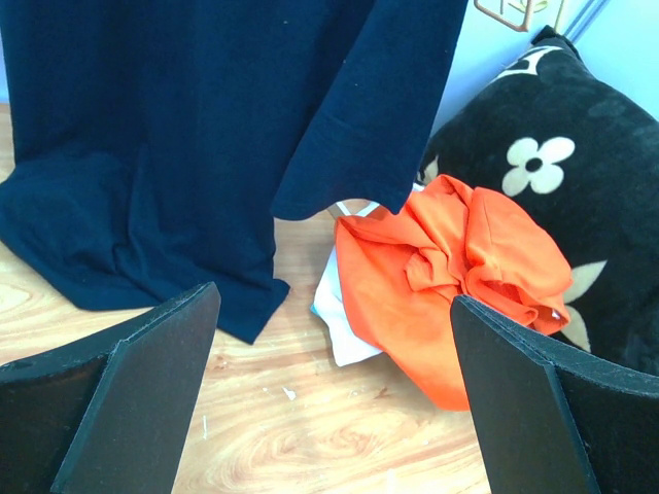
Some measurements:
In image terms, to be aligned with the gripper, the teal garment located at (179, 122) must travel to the right.
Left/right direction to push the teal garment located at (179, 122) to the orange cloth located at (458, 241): right.
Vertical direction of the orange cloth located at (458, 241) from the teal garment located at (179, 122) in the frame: down
